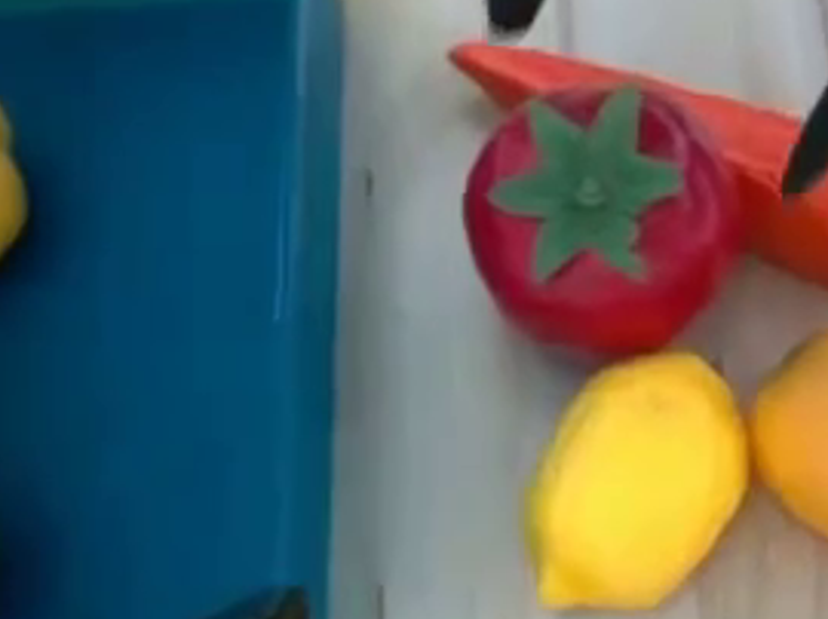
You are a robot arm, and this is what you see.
If the blue tray at pixel 111,384 were picked up and set down at the red fruit at pixel 602,206, which way would it have moved across the image: left or right?
right
what sideways direction should the lemon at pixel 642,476 move in to be centred in the image horizontally?
left
To get to the blue tray at pixel 111,384, does the red fruit at pixel 602,206 need to travel up or down in the frame?
down
Considering the gripper fingers open to 37 mm, is the red fruit at pixel 602,206 too wide to fit between them? (Y/N)
Y.
Does the lemon measure over 38 mm across? (Y/N)
Y.
Is the lemon down or up from the red fruit at pixel 602,206 as it appears in the image?
down
